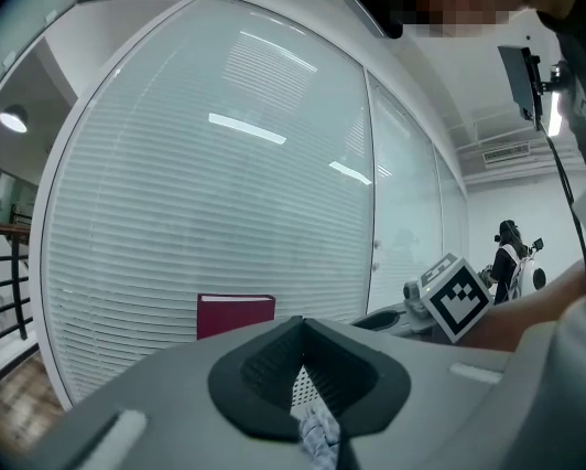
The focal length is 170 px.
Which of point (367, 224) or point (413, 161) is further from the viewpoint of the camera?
point (413, 161)

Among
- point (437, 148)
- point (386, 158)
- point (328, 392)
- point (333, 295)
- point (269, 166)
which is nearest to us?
point (328, 392)

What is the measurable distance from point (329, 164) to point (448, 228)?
5.502ft

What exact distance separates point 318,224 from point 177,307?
1.584ft

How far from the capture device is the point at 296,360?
3.44 inches

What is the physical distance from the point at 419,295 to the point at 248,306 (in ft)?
1.065

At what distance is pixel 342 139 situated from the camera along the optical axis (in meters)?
0.645

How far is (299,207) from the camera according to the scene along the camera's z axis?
1.735 ft

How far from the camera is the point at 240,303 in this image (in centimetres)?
33.9

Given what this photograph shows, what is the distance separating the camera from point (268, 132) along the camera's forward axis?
0.493 metres

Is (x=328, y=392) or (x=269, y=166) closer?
(x=328, y=392)

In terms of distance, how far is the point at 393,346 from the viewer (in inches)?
2.24

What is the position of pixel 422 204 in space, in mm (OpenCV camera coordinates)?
(933, -225, 1001)

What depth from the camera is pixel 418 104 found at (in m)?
1.303

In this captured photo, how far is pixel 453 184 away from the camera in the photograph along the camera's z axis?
1.632 metres

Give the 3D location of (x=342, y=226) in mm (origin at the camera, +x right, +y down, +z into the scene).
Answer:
(185, -32, 609)

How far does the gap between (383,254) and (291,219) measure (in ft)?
1.653

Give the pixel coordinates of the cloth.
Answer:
[318,434]
